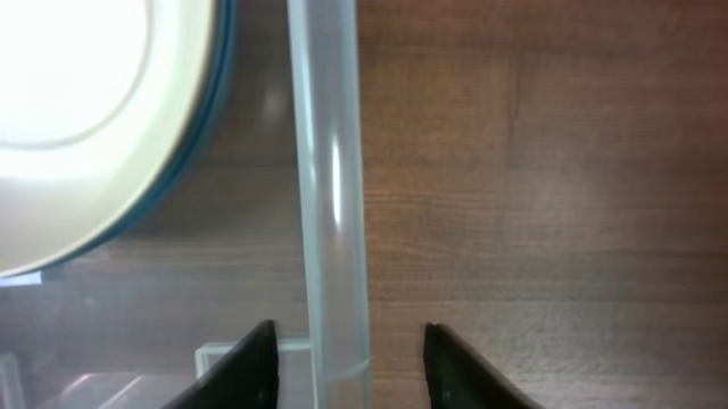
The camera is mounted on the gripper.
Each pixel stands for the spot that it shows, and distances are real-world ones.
range pixel (449, 277) to pixel (221, 303) = 12.3 cm.
farther target (pixel (221, 303), pixel (90, 111)) = Pixel (221, 303).
measured depth of pixel (19, 66) = 16.0 cm.
depth to pixel (449, 277) = 20.0 cm.
depth at pixel (686, 357) = 21.1 cm.
depth offset pixel (539, 189) relative to pixel (145, 84) = 3.6 cm.
true distance pixel (90, 111) to pixel (686, 357) = 33.8 cm.
distance between pixel (539, 189) and pixel (145, 84) = 19.8 cm.
